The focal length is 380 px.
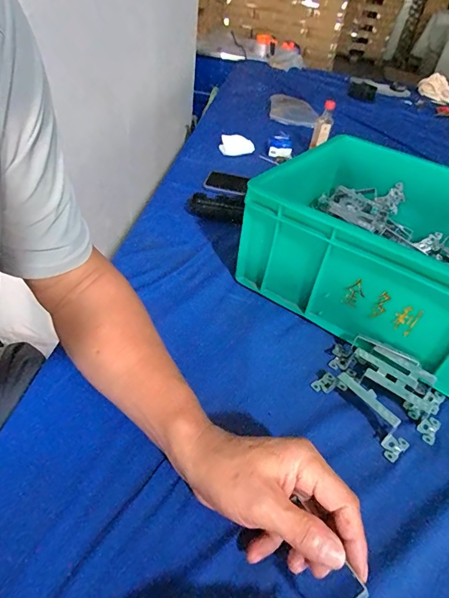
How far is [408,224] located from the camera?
25.30 inches

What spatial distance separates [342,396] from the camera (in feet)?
1.36

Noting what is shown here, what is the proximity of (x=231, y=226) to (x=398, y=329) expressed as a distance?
327mm

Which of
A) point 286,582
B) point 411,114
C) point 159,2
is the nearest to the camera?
point 286,582

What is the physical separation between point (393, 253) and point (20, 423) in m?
0.40

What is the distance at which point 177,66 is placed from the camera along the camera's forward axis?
1.35m

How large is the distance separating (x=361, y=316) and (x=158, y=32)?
46.56 inches

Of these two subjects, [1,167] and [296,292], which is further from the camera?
[296,292]

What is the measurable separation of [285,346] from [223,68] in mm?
1541

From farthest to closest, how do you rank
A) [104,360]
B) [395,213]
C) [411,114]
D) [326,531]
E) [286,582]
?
[411,114]
[395,213]
[104,360]
[286,582]
[326,531]

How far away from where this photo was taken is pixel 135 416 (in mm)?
343

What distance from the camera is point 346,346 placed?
47.1 centimetres

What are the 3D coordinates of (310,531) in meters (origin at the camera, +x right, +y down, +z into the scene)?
(0.057, 0.154, 0.252)

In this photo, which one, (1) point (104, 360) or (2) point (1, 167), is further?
(1) point (104, 360)

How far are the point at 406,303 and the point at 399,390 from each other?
93 mm

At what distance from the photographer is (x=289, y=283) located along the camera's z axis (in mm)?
499

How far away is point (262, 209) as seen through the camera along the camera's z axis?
17.70 inches

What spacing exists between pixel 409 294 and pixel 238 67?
1451 millimetres

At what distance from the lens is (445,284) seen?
0.37 m

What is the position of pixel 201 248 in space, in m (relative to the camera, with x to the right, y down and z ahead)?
(-0.035, -0.077, 0.584)

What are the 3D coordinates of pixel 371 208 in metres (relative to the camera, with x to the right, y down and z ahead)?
(0.225, -0.138, 0.585)

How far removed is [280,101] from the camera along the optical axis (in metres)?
1.16

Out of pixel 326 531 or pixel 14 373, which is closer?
pixel 326 531
